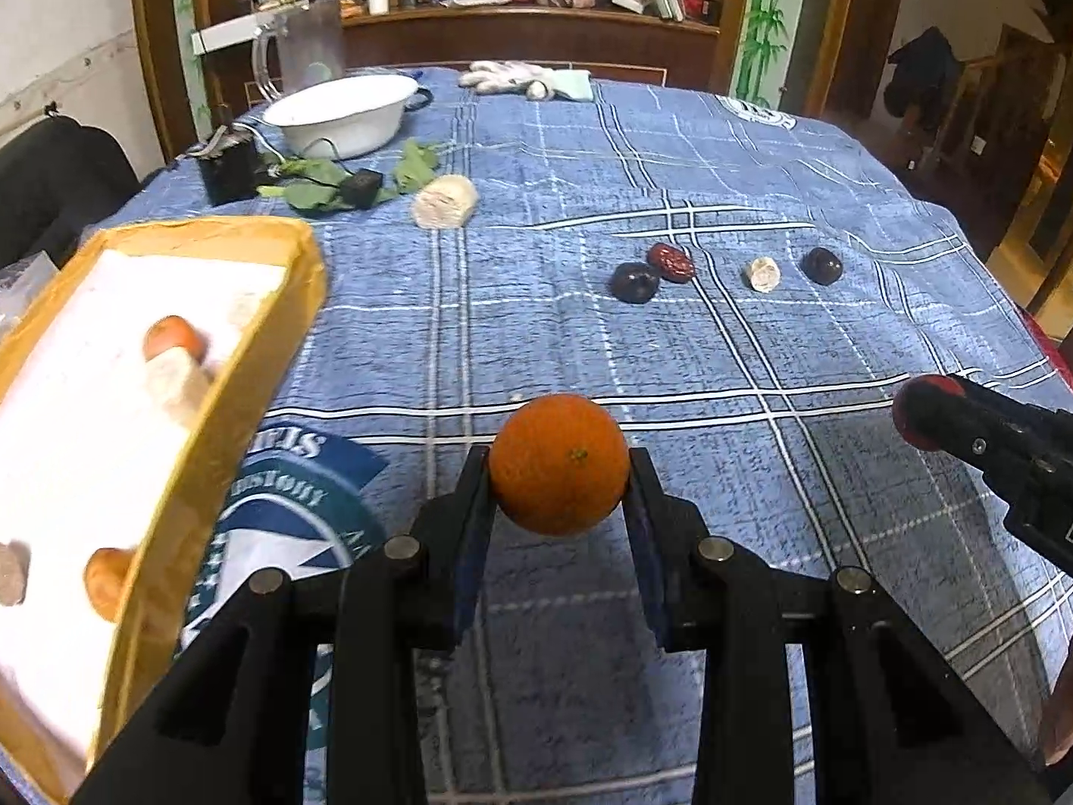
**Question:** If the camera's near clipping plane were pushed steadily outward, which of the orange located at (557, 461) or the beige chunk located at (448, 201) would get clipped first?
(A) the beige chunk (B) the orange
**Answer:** (B) the orange

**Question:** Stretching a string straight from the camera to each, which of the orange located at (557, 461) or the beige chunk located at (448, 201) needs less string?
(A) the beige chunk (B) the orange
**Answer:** (B) the orange

